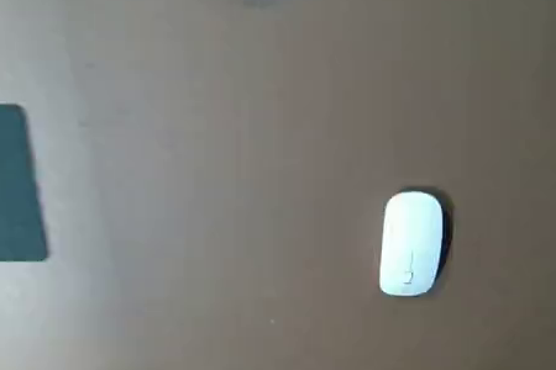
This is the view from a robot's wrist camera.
How long is the mouse seen at (x=412, y=242), in meters? Number only. -> 0.114
Planning a pinch grasp on the mouse seen at (x=412, y=242): how wide is it, in meters? Number only. -> 0.060
